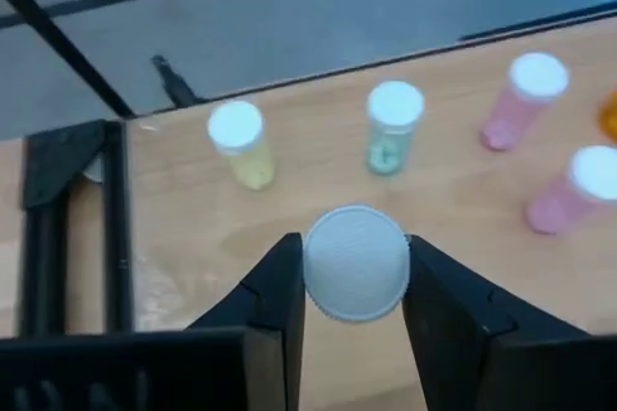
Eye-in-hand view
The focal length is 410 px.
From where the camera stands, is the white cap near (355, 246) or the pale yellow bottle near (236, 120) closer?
The white cap is nearer.
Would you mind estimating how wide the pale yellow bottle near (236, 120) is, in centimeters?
My estimate is 2.3 centimeters.
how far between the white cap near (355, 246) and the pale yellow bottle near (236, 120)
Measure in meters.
About 0.121 meters.
